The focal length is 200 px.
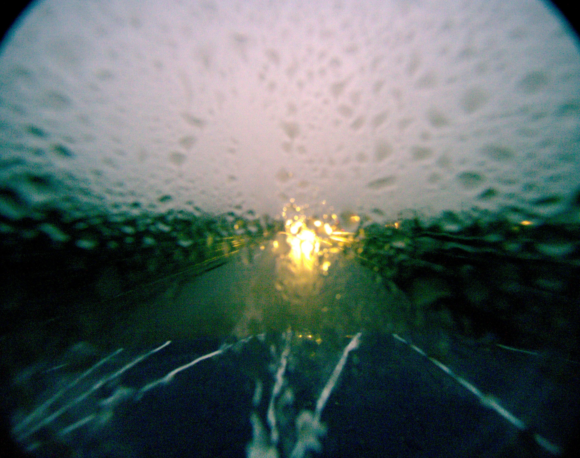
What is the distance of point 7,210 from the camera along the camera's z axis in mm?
21614

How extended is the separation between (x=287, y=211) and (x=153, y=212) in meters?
36.2

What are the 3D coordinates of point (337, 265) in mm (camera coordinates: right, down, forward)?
(2096, 1541, 9233)

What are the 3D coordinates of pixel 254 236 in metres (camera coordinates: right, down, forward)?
(-4.90, 0.62, 26.87)

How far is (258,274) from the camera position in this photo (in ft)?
25.5

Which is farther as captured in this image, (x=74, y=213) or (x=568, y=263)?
(x=74, y=213)

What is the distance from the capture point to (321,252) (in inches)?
575

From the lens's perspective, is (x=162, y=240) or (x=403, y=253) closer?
(x=403, y=253)

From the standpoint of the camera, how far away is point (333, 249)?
15600 mm

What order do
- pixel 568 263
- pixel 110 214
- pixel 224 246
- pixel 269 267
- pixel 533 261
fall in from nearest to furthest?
pixel 568 263
pixel 533 261
pixel 269 267
pixel 224 246
pixel 110 214

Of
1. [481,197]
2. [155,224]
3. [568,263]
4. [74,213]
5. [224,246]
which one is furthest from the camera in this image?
[155,224]

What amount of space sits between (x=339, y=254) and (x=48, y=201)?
141 ft

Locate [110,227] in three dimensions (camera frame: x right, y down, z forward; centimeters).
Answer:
(-2093, -41, 2364)

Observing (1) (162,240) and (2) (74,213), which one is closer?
(2) (74,213)

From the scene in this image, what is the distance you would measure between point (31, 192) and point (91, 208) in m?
9.62

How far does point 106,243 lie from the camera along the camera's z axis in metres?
23.4

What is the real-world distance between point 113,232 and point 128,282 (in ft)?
76.7

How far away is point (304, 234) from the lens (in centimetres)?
3820

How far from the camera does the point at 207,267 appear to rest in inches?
390

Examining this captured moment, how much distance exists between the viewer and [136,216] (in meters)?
29.6

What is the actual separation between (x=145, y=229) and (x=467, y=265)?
122 ft

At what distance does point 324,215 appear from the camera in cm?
303

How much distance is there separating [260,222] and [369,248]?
62884mm
